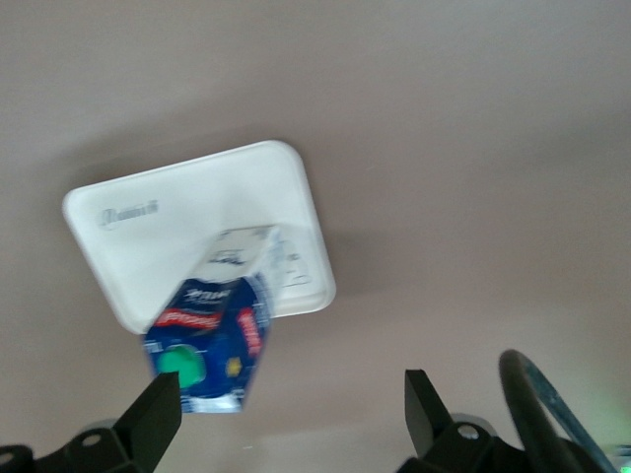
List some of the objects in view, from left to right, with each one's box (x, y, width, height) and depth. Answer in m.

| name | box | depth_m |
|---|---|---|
| white plastic tray | [63, 141, 272, 192] | 0.472 |
| blue milk carton | [144, 226, 142, 187] | 0.277 |

